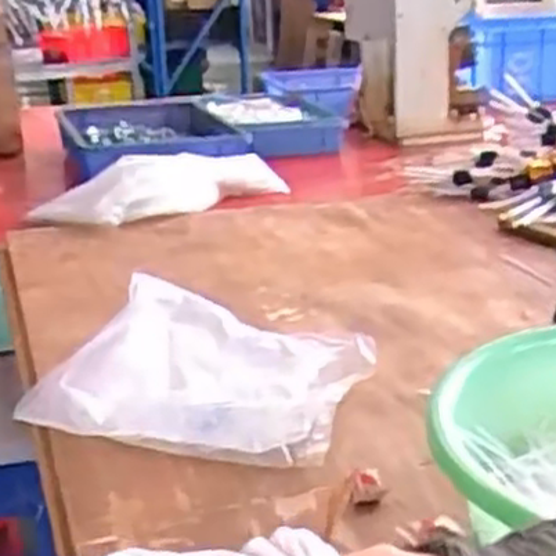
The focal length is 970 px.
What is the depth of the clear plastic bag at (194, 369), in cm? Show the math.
Edges: (40, 378), (329, 446)
Real size ≈ 25.9 cm
Size in pixels = √((329 - 40)² + (446 - 378)²) = 297 px
Distance = focal length × real size / size in pixels = 970 × 25.9 / 297 = 84.6 cm
